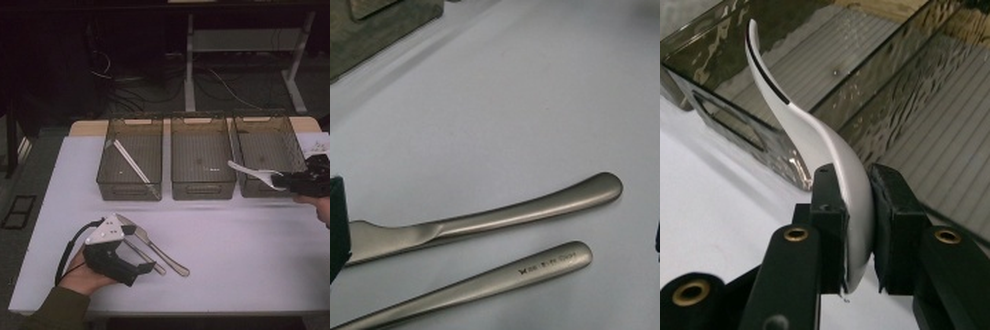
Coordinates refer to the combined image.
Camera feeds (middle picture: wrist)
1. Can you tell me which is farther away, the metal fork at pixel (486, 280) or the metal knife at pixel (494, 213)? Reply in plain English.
It would be the metal knife.
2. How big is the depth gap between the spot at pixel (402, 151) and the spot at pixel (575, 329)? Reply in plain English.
It's 5.0 cm deeper.
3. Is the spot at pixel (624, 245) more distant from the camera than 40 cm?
no
